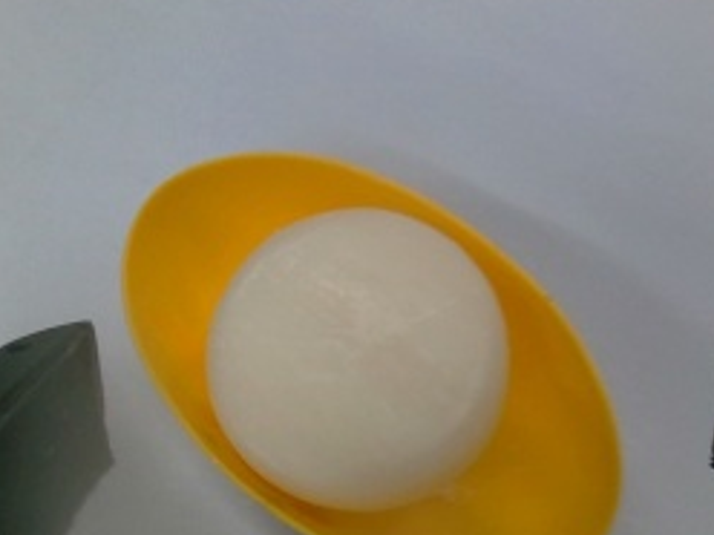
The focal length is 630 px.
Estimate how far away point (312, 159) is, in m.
0.16
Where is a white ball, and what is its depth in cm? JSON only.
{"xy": [358, 340], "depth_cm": 12.9}
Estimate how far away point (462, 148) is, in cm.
21.5
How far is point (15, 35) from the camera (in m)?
0.27
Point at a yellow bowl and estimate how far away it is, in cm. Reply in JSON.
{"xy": [513, 524], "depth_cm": 13.4}
